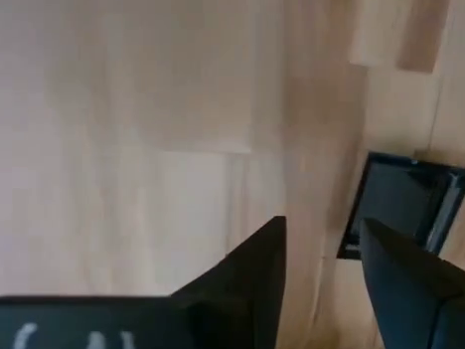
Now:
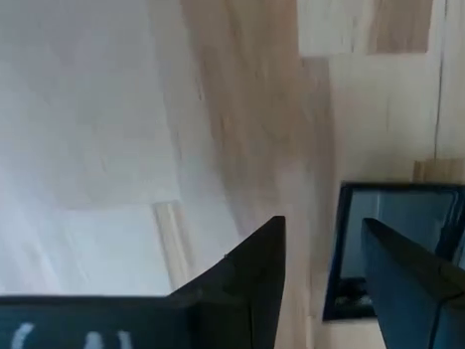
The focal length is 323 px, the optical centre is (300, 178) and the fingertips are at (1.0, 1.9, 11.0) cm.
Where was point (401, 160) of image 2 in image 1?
[406, 145]
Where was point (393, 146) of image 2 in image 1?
[403, 134]
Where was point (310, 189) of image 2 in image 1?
[341, 156]
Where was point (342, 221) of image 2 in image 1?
[361, 184]
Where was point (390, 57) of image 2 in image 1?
[409, 73]
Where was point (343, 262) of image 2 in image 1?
[355, 218]
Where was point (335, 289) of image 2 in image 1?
[346, 239]
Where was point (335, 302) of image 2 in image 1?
[345, 248]
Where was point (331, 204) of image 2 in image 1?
[355, 168]
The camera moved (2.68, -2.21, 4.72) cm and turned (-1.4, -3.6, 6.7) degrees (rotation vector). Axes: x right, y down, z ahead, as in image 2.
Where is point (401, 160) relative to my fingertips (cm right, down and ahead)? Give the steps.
Same point in image 1: (406, 145)
Lens distortion: small
Without the rotation = (406, 145) rotated by (1.4, 3.6, -6.7) degrees = (424, 122)
Parallax in y = 122 - 160 = -38 px
Pixels from centre = 122 - 178 = -56 px
Depth = (focal length × move down - pixels from centre × move ahead) / parallax = (323 × (-2.21) - (-56) × 4.72) / (-38) = (-713.83 - (-264.32)) / (-38) = -449.51 / (-38) = 11.8 cm
Right of the camera = (x - centre x) × depth / focal length = (401 - 300) × 11.8 / 323 = 3.7 cm
Down from the camera = (y - centre y) × depth / focal length = (160 - 178) × 11.8 / 323 = -0.7 cm
From the fingertips = (right, down, depth) - fingertips = (3.7, -0.7, 11.8) - (1.0, 1.9, 11.0) = (2.7, -2.6, 0.8) cm
Between the fingers? no
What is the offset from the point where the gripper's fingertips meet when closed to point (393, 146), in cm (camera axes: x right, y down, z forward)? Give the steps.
Same point in image 1: (403, 134)
Lens distortion: small
Without the rotation = (403, 134) rotated by (1.4, 3.6, -6.7) degrees = (420, 112)
Parallax in y = 112 - 146 = -34 px
Pixels from centre = 112 - 178 = -66 px
Depth = (focal length × move down - pixels from centre × move ahead) / parallax = (323 × (-2.21) - (-66) × 4.72) / (-34) = (-713.83 - (-311.52)) / (-34) = -402.31 / (-34) = 11.8 cm
Right of the camera = (x - centre x) × depth / focal length = (393 - 300) × 11.8 / 323 = 3.4 cm
Down from the camera = (y - centre y) × depth / focal length = (146 - 178) × 11.8 / 323 = -1.2 cm
From the fingertips = (right, down, depth) - fingertips = (3.4, -1.2, 11.8) - (1.0, 1.9, 11.0) = (2.4, -3.1, 0.8) cm
Between the fingers? no
